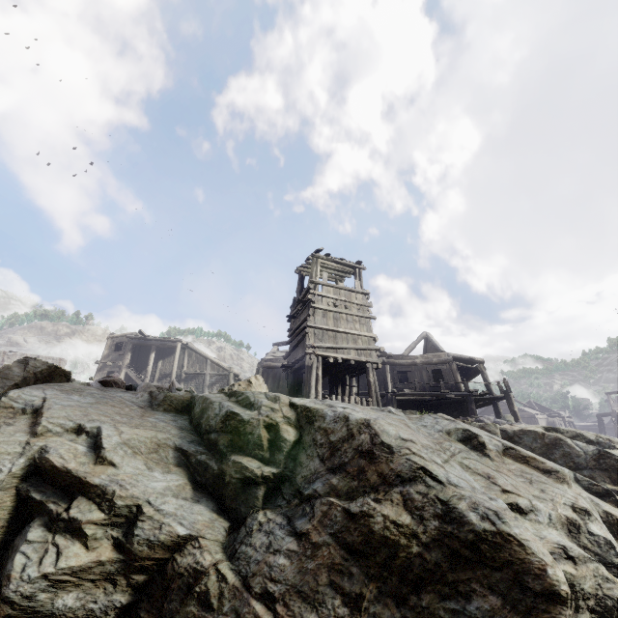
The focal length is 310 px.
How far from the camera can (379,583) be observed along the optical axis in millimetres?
3244

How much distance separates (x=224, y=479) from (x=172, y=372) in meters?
27.2

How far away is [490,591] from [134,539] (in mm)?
3963

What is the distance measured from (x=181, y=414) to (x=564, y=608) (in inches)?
232

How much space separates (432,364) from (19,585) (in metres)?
22.6

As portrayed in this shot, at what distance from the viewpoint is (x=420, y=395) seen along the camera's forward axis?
19.3 metres

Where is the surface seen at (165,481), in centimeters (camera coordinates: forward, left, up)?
(439, 204, -245)

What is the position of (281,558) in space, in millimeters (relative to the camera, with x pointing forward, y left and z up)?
(3494, 311, -2823)

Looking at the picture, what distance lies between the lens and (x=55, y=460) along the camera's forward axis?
410cm

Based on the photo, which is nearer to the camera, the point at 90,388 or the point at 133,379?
the point at 90,388

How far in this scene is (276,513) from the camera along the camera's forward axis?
163 inches

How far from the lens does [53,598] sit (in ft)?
10.7

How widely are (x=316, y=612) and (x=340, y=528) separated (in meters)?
0.76

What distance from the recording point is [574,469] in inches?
335

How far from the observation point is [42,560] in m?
3.40

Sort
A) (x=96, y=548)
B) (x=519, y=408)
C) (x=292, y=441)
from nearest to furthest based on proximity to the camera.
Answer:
(x=96, y=548), (x=292, y=441), (x=519, y=408)

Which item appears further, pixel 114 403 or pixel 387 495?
pixel 114 403

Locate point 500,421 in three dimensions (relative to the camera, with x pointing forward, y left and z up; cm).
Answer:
(1188, -737, -432)

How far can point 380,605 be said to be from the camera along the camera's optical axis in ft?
10.4

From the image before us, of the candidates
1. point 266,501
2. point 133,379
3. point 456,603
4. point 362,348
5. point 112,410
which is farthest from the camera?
point 133,379

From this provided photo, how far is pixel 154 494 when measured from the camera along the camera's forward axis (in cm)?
409

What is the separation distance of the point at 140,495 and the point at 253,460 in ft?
4.94

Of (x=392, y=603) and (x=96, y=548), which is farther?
(x=96, y=548)
